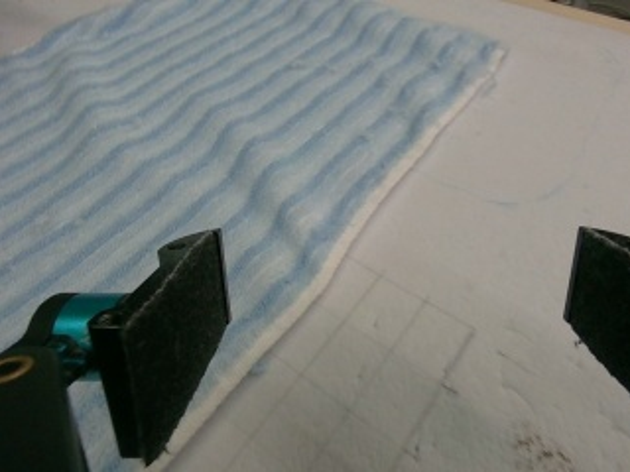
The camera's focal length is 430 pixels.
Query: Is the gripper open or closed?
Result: The gripper is open.
Query: Tell me the distance from the viewpoint to the white hem near column 392, row 179. (in m)
Result: 0.195 metres
Query: how far apart pixel column 593, row 197 and the white hem near column 392, row 179
(in m)
Result: 0.090 metres
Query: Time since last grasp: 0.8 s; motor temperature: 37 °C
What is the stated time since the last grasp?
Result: 0.8 s
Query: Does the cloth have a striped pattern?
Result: Yes, the cloth has a striped pattern.
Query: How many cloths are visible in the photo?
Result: One cloth.
